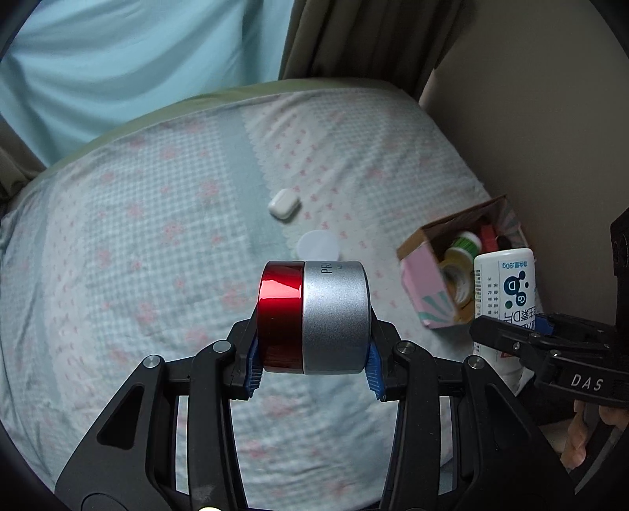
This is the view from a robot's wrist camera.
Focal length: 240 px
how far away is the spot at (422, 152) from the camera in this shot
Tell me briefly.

56.7 centimetres.

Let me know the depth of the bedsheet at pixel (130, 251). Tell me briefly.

Roughly 35.7 centimetres.

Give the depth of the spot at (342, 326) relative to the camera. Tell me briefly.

Around 8.1 centimetres.

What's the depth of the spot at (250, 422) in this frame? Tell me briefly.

28.4 centimetres, roughly.

